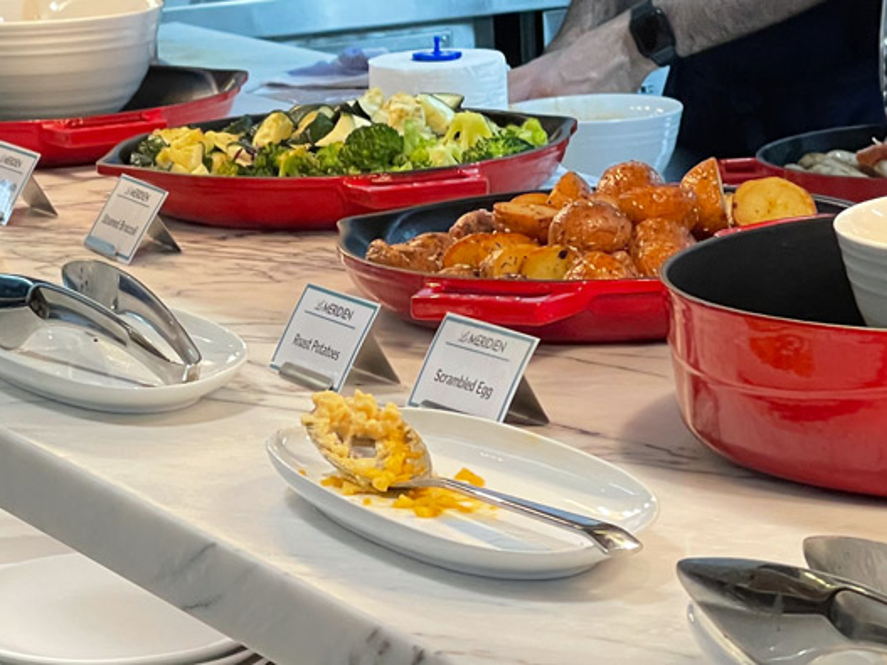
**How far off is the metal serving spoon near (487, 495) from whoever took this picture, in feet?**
About 5.7 feet.

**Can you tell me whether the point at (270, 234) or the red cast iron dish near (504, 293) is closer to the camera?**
The red cast iron dish near (504, 293).

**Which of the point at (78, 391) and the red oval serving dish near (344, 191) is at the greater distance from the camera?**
The red oval serving dish near (344, 191).

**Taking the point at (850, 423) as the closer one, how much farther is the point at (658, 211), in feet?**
About 1.2 feet.

